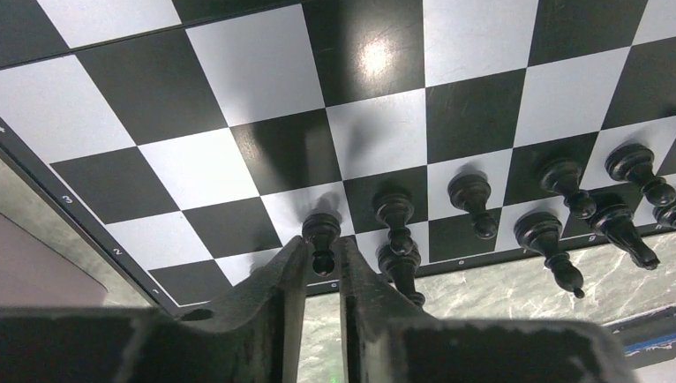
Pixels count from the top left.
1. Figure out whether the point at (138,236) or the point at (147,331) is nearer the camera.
the point at (147,331)
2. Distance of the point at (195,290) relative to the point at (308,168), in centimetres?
roughly 9.4 cm
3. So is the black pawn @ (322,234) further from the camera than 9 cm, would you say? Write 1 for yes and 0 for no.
1
